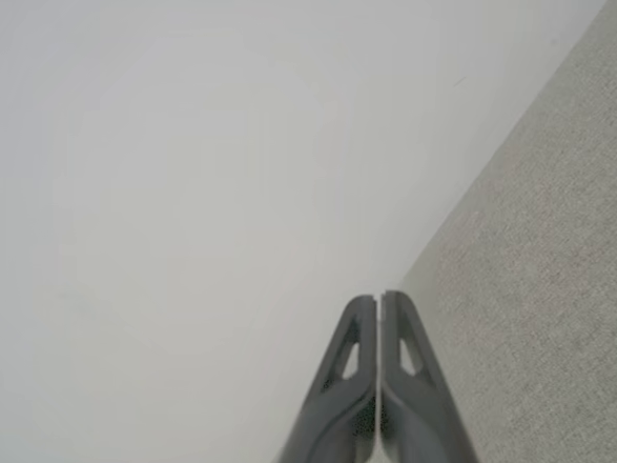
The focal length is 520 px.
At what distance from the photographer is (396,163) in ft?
2.03

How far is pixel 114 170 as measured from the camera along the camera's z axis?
2.136 feet

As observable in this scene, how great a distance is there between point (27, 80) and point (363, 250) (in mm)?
433

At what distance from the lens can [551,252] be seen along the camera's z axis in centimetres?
26.9

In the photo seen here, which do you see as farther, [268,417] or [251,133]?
[268,417]

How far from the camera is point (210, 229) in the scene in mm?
680

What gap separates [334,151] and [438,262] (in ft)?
0.86

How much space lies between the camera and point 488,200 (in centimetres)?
36.8

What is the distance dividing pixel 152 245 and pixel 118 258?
0.168 ft

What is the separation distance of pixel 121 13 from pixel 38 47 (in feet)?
0.33

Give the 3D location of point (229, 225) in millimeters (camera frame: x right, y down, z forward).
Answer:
(-98, -7, 675)

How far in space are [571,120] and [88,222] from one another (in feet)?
1.90

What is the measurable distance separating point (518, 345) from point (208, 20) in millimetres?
466

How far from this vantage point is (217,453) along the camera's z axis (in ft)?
2.89

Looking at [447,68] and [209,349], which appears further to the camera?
[209,349]

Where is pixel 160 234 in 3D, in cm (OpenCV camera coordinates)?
(-18.6, 0.3, 68.7)

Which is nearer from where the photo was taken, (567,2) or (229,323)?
(567,2)

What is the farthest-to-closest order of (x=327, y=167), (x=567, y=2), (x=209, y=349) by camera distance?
1. (x=209, y=349)
2. (x=327, y=167)
3. (x=567, y=2)

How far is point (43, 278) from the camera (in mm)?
729

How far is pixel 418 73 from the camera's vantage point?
0.56 metres

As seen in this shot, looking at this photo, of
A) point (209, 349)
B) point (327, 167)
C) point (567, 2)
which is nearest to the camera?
point (567, 2)

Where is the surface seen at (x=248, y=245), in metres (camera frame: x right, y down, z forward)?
(-0.076, 0.019, 0.688)

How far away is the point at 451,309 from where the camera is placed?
0.34m
